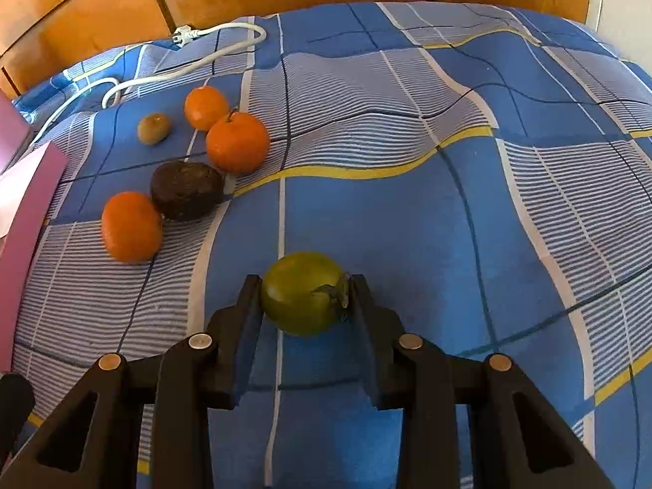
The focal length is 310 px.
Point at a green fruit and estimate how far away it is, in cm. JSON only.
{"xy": [301, 292], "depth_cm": 10.1}
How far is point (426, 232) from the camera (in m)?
0.13
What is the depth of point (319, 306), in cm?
10.0
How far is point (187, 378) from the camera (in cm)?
6.1
